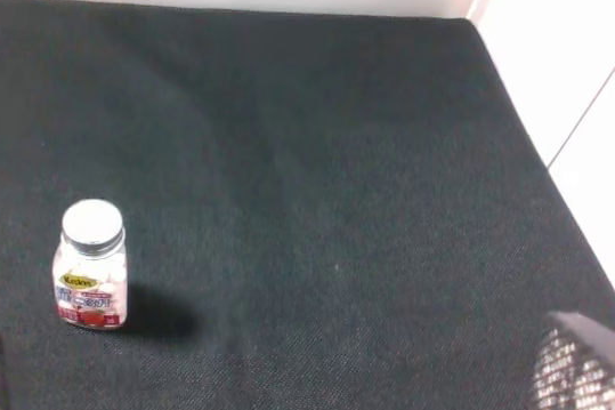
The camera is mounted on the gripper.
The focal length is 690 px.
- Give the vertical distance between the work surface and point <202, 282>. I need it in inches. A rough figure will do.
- about 0 inches
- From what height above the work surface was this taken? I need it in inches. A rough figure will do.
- about 15 inches
